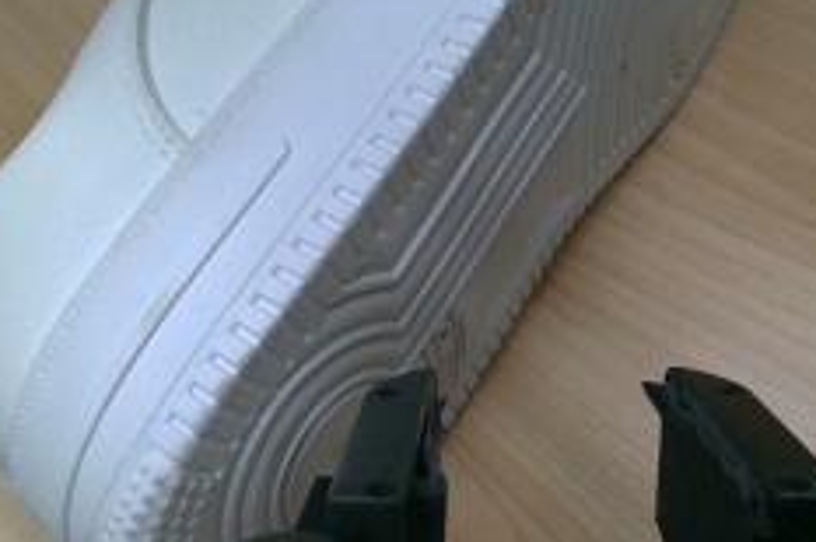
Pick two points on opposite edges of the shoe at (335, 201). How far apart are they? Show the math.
Physical span ≈ 10.2 cm
Opposite edges: (107, 14), (499, 337)
Span in pixels = √((499 - 107)² + (337 - 14)²) = 508 px
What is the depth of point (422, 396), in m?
0.10
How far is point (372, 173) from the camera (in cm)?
11.8
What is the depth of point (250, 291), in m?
0.11
